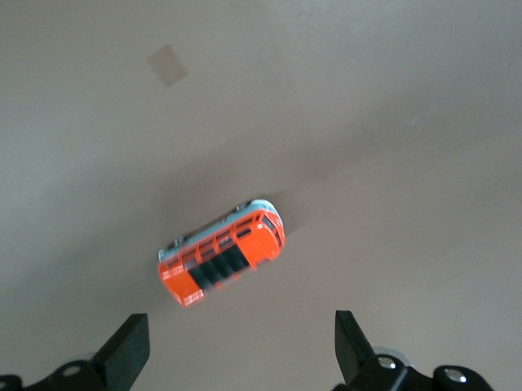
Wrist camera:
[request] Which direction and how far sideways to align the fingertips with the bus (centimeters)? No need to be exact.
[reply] left: 4
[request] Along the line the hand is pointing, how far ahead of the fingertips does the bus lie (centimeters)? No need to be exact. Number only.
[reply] 12
